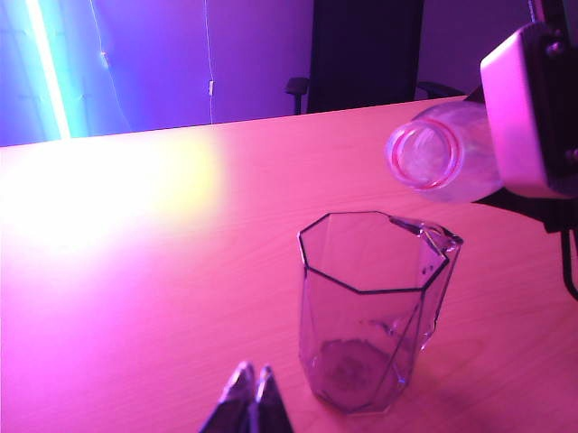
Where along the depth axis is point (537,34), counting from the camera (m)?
That's 0.178 m.
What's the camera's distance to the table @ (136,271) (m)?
Depth: 0.363 m.
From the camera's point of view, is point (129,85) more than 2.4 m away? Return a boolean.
false
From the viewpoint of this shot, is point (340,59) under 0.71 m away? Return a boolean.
false
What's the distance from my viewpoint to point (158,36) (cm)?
Maybe 167.4 cm.
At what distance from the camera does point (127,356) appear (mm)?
Around 283 mm.
